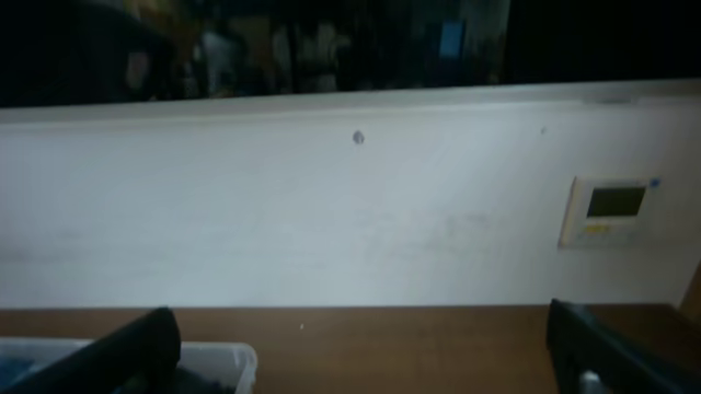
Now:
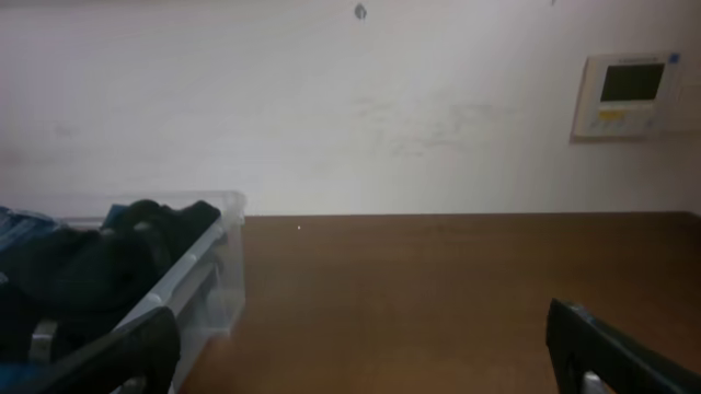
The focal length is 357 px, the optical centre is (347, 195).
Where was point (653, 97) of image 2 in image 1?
[635, 214]
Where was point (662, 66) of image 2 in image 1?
[643, 189]
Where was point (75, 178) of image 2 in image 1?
[83, 273]
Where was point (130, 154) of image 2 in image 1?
[137, 254]
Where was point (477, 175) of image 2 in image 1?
[470, 274]
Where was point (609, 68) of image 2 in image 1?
[595, 190]
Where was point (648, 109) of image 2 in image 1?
[631, 224]
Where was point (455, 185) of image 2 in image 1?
[449, 282]
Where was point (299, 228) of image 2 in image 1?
[302, 327]
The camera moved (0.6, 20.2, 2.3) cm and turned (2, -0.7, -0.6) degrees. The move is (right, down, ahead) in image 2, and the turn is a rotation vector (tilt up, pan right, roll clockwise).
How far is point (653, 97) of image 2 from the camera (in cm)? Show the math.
Same point in image 1: (635, 214)
Lens distortion: small
With the camera's turn undone = (635, 214) rotated by (-2, 0.7, 0.6) degrees = (643, 230)
Disparity in y = 230 − 97 = 133 px
Pixels from centre = 230 − 195 = 35 px
Depth = (focal length × move down − pixels from centre × move ahead) / disparity = (357 × 20.2 − 35 × 2.3) / 133 = (7211.4 − 80.5) / 133 = 7130.9 / 133 = 53.6 cm
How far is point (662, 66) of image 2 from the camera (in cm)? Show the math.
Same point in image 1: (643, 189)
Lens distortion: small
With the camera's turn undone = (643, 189) rotated by (-2, 0.7, 0.6) degrees = (650, 205)
Disparity in y = 205 − 66 = 139 px
Pixels from centre = 205 − 195 = 10 px
Depth = (focal length × move down − pixels from centre × move ahead) / disparity = (357 × 20.2 − 10 × 2.3) / 139 = (7211.4 − 23) / 139 = 7188.4 / 139 = 51.7 cm
